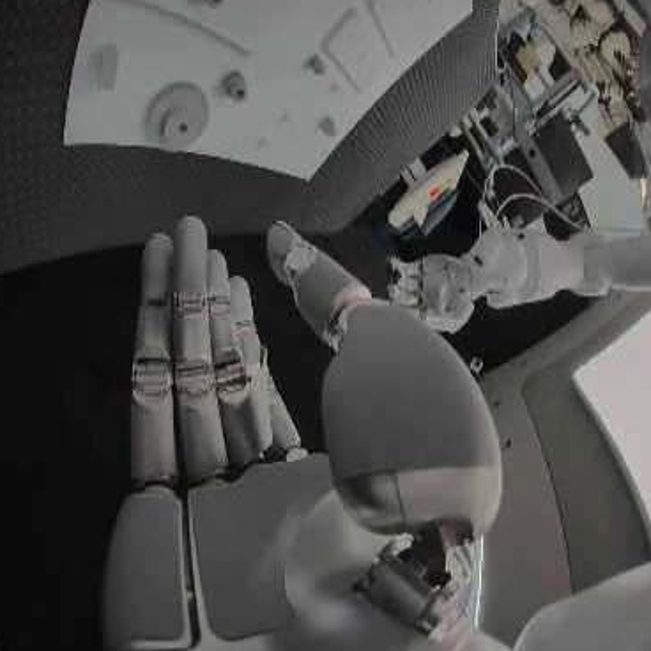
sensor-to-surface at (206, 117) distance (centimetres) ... 19
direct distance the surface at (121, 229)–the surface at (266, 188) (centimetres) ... 24
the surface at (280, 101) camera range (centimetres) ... 23
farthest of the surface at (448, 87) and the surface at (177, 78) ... surface at (448, 87)
